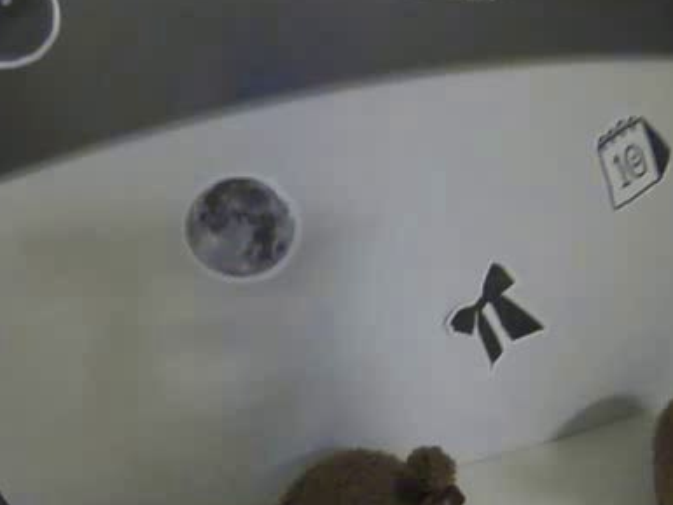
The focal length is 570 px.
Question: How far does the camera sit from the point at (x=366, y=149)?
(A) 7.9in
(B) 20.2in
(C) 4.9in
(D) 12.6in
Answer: (A)

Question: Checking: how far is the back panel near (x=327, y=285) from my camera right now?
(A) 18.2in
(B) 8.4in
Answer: (B)

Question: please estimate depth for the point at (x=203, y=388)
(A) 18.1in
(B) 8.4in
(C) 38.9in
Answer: (B)

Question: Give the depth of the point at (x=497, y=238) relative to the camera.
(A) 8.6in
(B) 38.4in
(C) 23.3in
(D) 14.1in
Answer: (A)

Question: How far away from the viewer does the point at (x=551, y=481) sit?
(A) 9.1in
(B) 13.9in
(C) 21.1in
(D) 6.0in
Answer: (A)

